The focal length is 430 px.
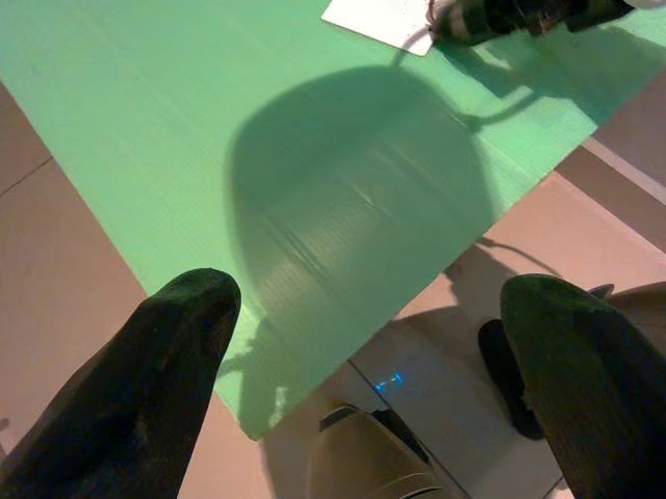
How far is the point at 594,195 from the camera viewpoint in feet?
2.501

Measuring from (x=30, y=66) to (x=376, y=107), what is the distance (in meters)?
0.261

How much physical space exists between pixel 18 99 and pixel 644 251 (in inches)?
34.83

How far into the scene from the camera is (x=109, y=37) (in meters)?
0.315

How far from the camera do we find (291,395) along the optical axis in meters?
0.213

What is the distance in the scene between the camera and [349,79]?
0.909 feet

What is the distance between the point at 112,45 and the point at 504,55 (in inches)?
10.93

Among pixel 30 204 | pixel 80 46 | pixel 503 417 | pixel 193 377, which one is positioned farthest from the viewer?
pixel 30 204

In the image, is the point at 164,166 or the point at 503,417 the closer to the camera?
the point at 164,166

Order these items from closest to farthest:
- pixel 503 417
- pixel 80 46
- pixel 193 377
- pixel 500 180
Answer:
pixel 193 377, pixel 500 180, pixel 80 46, pixel 503 417

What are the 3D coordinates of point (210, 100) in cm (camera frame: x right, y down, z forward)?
(-8.5, -10.2, 28.4)

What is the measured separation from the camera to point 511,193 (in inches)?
9.34

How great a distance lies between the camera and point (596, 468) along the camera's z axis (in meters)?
0.067

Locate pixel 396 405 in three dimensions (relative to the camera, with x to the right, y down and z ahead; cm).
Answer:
(10.0, 26.1, 71.4)

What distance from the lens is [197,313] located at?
7.7cm

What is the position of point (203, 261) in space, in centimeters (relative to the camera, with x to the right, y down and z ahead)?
(-7.8, 0.6, 24.4)

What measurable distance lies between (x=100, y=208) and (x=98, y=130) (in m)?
0.061

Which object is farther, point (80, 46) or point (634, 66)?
point (80, 46)

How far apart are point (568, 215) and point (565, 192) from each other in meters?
0.046

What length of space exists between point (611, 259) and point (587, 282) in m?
0.059

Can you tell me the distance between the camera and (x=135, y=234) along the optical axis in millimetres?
255

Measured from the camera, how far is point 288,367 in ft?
0.718

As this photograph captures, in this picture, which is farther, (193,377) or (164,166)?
(164,166)
